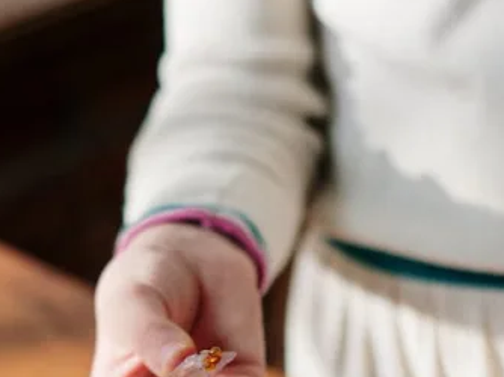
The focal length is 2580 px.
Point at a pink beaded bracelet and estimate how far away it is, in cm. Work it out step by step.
Position in the image: (205, 223)
Endpoints: (136, 220), (264, 249)
Apparent size = sqrt((264 - 136)^2 + (249 - 220)^2) = 131 px
Physical size ≈ 5.8 cm
Depth = focal length * physical size / apparent size = 2580 * 5.8 / 131 = 114.2 cm
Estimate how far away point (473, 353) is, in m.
1.275
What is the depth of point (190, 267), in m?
1.099
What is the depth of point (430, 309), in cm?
128.1
